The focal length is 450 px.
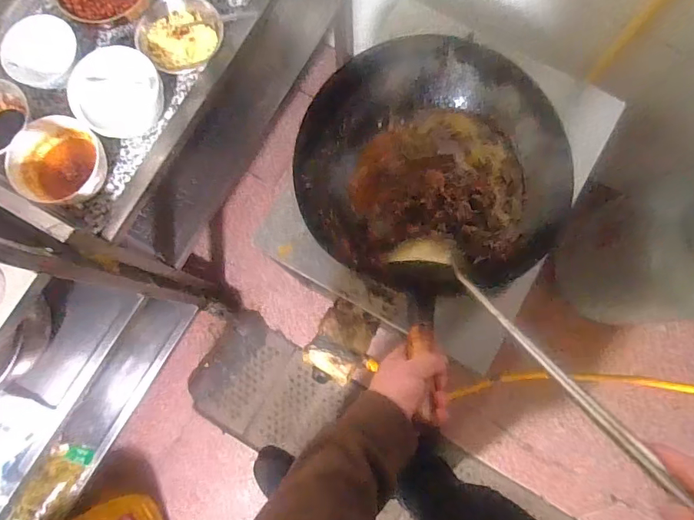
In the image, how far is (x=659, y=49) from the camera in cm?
85.3

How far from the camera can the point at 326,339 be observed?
77.1cm

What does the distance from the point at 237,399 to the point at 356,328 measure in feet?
2.366

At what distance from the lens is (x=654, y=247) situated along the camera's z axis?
87.5 centimetres

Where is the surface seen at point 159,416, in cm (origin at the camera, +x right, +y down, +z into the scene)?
(-55.9, 46.8, 133.0)

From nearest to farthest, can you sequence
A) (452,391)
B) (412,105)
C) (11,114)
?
(412,105), (11,114), (452,391)

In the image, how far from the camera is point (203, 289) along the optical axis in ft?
4.088

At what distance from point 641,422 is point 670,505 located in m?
1.119

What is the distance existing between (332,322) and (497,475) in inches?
33.59

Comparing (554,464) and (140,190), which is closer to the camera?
(140,190)

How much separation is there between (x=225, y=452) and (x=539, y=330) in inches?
39.36

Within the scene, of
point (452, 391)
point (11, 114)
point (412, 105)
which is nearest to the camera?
point (412, 105)

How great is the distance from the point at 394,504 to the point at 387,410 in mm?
965

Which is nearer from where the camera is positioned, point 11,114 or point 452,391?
point 11,114

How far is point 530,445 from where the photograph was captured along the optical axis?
50.63 inches

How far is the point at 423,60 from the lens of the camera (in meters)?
0.692

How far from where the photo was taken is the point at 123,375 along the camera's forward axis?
1169 mm

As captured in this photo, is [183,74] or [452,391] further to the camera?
[452,391]

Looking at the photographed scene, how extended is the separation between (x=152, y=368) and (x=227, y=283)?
315 millimetres

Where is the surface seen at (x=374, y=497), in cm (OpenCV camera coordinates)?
(2.6, 22.5, 41.8)

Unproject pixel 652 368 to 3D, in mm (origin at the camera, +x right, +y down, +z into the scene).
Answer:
(861, 307, 1253)

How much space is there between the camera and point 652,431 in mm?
1268

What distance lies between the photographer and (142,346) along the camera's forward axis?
1174mm
